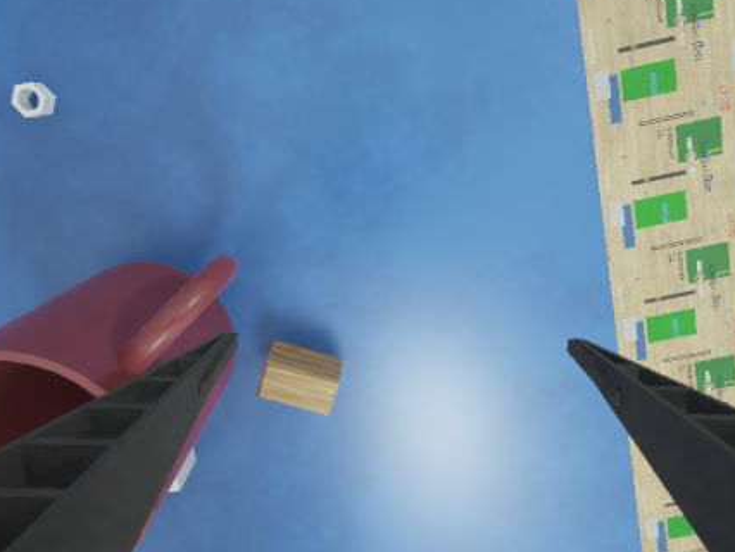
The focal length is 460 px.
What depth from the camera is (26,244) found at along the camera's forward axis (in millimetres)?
210

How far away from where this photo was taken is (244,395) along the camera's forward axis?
23.5 cm

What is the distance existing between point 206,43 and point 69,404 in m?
0.172

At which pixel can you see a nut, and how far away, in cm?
(25, 104), 18.7 cm

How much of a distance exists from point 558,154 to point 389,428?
15.3 centimetres

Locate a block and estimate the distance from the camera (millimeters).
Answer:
[301,376], 206 millimeters

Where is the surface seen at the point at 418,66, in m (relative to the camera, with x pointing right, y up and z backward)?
(0.022, 0.088, -0.185)

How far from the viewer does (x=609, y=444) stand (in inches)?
9.55

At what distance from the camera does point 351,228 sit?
208 mm

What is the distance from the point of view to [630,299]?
97.7 cm

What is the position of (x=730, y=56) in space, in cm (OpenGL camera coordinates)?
(67.9, 41.2, -82.3)

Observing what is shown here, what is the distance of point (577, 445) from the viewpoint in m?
0.243

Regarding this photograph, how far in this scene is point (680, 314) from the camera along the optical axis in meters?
0.988

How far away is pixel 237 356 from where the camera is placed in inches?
8.97

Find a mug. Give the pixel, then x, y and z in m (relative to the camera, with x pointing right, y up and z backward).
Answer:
[62,344], at (-0.091, -0.020, -0.141)
